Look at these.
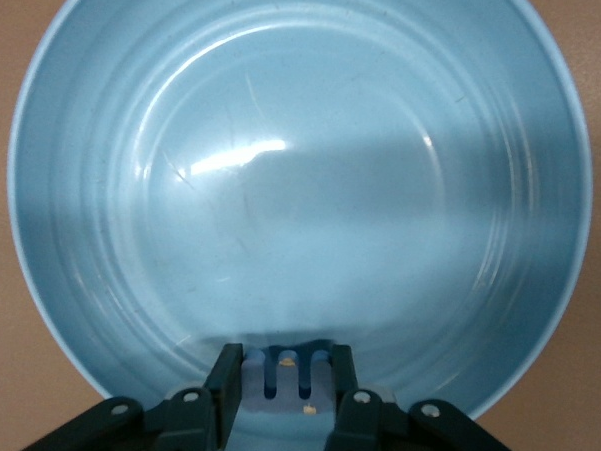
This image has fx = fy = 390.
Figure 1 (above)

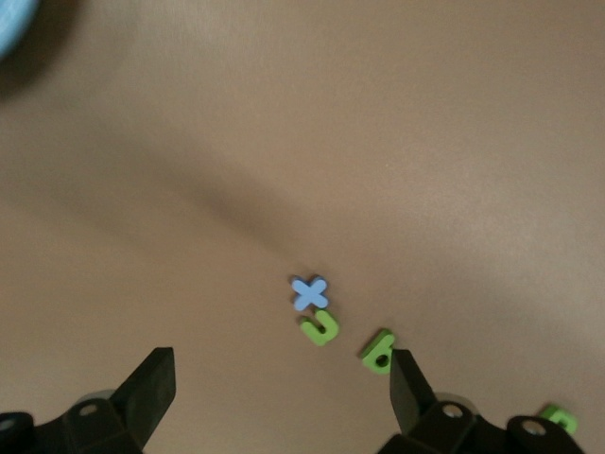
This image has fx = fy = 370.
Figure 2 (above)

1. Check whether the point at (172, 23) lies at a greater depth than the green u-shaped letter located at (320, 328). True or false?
false
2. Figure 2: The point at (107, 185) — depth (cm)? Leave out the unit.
25.4
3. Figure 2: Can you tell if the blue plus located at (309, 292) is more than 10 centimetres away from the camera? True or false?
true
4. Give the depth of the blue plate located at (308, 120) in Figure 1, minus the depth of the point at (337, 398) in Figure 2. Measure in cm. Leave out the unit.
-14.8
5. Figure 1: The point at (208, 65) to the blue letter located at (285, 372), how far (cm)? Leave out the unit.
12.0
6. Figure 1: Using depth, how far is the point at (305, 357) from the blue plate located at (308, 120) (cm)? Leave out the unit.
9.7
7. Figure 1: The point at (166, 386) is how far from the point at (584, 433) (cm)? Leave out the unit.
18.1
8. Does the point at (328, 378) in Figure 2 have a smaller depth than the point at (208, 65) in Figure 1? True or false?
false
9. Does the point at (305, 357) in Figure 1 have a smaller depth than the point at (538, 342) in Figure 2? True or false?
true
